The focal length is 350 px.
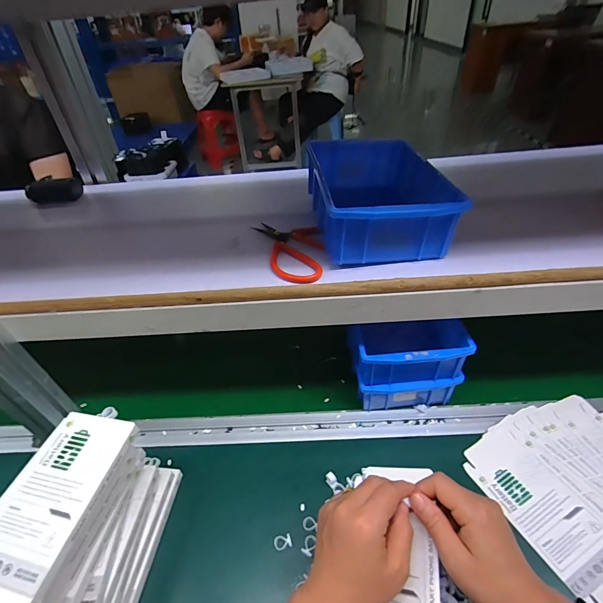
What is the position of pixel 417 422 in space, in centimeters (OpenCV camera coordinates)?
(15.9, 16.5, 48.1)

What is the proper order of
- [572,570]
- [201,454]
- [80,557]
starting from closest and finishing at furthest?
1. [80,557]
2. [572,570]
3. [201,454]

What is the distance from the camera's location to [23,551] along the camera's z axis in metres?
0.266

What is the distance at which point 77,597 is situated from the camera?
0.294 m

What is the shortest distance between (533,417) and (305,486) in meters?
0.302

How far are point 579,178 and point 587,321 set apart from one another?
0.724 feet

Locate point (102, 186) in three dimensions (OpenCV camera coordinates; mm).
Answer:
(-324, -187, 567)

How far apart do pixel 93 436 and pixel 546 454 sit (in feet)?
1.633

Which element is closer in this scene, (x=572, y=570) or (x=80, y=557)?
(x=80, y=557)

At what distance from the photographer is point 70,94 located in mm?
499

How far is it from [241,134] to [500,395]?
8.283 feet

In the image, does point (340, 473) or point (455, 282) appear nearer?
point (455, 282)

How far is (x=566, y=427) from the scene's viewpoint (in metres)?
0.442

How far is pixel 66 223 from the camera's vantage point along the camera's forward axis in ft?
1.774

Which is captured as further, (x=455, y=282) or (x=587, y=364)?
(x=587, y=364)

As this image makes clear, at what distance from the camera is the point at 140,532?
362 millimetres

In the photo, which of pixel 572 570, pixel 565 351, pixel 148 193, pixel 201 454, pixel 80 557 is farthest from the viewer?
pixel 565 351

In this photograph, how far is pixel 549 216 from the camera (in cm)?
56.8

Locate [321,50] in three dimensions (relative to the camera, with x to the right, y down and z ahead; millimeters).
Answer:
(138, -1697, 2379)

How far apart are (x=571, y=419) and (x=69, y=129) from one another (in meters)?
0.806

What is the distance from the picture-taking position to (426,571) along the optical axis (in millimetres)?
313

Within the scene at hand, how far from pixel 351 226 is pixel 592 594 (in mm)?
412

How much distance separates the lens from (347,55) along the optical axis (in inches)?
95.05
